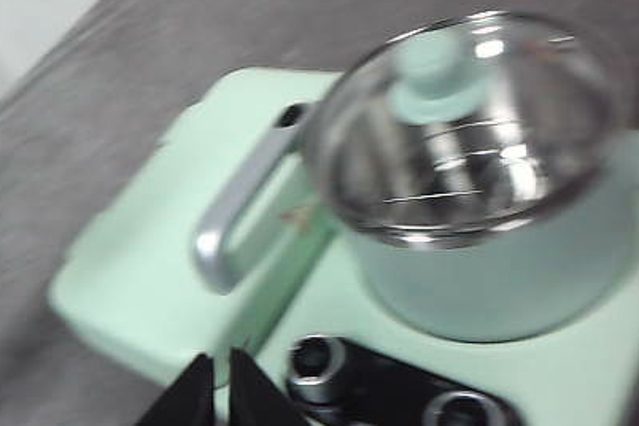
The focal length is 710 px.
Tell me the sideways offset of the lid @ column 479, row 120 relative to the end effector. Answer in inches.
right by 4.9 in
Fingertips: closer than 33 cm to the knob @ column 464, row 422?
yep
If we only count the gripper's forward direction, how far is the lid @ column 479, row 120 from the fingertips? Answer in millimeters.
229 mm
